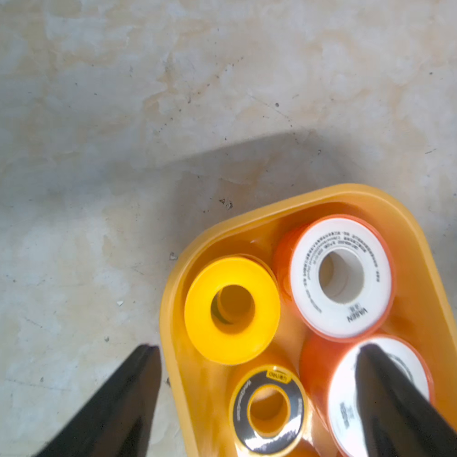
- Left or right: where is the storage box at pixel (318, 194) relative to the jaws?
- In the photo, the storage box at pixel (318, 194) is found to the right of the gripper.
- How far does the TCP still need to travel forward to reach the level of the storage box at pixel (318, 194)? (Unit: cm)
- For the fingertips to be even with the storage box at pixel (318, 194), the arm must advance 9.9 cm.
